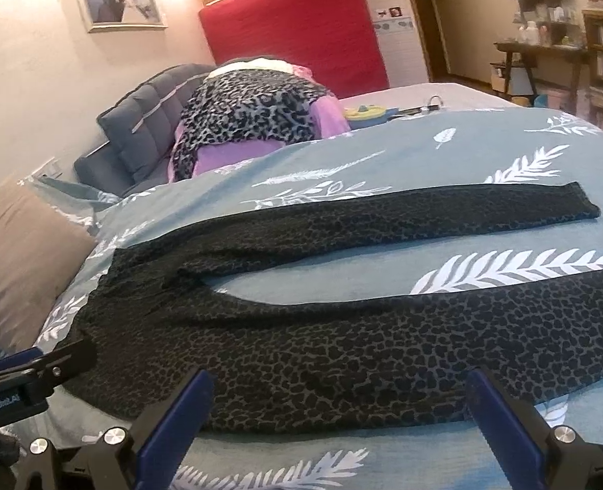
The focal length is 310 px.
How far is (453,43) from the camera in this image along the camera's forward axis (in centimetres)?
403.0

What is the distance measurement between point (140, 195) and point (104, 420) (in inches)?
30.31

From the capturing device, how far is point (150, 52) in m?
1.888

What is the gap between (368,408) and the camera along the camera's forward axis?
0.215m

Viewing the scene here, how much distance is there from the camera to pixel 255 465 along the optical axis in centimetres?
20.5

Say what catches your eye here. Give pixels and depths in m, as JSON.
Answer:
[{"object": "pants", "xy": [391, 334], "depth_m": 0.270}]

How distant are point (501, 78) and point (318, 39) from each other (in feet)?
6.586

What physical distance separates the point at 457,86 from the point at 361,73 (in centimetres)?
127.0

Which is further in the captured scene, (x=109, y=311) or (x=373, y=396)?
(x=109, y=311)

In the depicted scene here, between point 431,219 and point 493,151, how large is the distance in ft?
0.871

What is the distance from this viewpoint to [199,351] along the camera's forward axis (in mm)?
341

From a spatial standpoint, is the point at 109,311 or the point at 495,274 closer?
the point at 495,274

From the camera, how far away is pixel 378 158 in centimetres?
62.6

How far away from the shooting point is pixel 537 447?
0.050m

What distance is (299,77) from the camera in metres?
1.350

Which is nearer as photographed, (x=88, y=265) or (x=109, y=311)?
(x=109, y=311)

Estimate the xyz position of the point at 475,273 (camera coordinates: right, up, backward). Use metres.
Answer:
(0.194, -0.028, -0.313)

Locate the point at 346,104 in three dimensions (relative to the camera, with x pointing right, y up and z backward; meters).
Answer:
(0.310, 1.061, -2.179)
